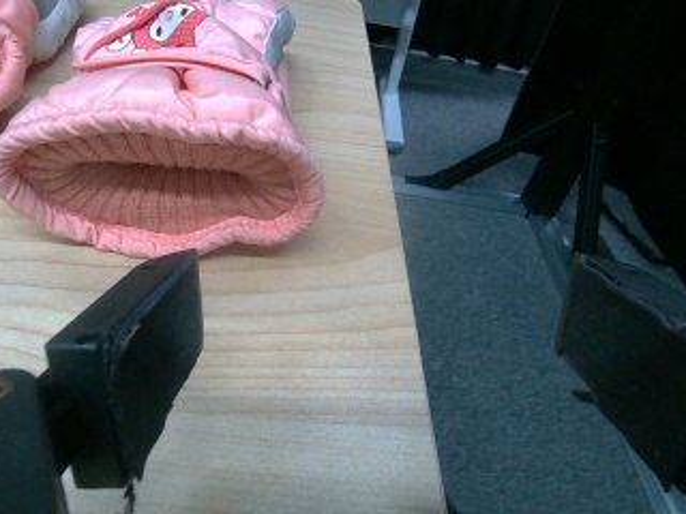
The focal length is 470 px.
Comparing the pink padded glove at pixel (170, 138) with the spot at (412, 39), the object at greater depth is the spot at (412, 39).
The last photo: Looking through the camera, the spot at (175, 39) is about 19.1 centimetres away.
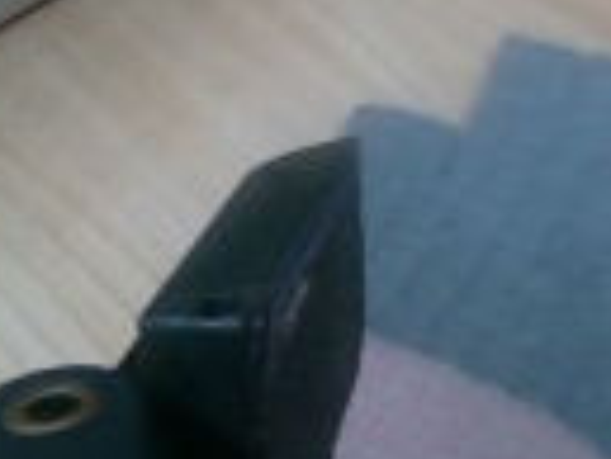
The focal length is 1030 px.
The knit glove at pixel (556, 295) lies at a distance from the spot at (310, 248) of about 15.1 centimetres.
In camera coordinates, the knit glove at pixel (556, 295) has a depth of 22.1 centimetres.
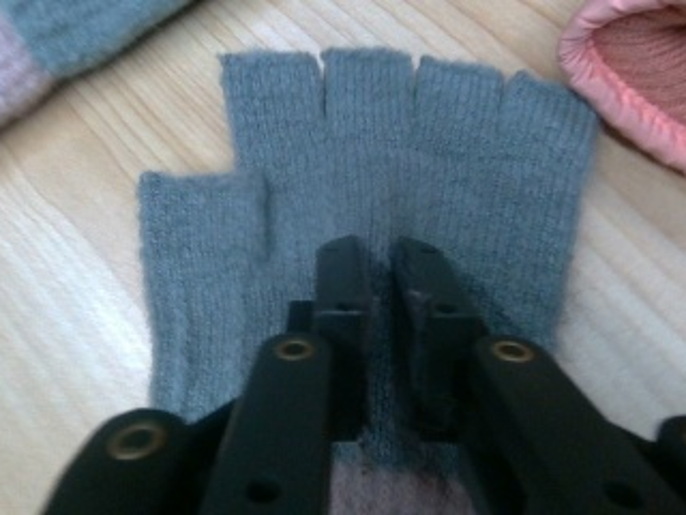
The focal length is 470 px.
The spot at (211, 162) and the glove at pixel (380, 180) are 4.6 centimetres apart.
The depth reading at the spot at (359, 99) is 11.1 centimetres.
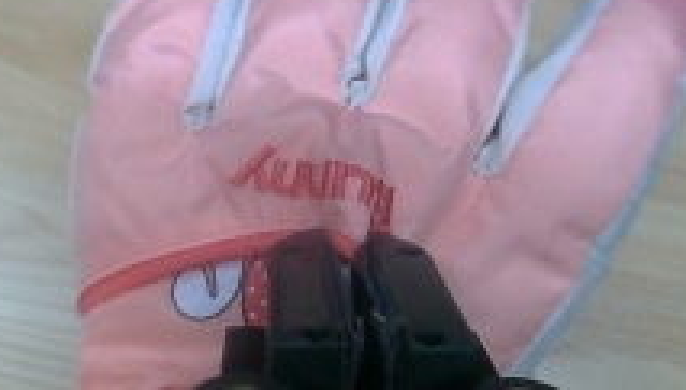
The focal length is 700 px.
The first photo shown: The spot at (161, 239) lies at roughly 15.8 centimetres from the camera.
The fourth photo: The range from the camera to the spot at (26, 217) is 18.4 centimetres.
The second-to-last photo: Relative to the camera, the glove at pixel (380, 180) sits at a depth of 10.5 centimetres.
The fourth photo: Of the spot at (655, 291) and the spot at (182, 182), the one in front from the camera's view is the spot at (182, 182).
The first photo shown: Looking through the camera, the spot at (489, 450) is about 79.6 centimetres away.
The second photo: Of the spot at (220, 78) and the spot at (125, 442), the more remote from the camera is the spot at (220, 78).
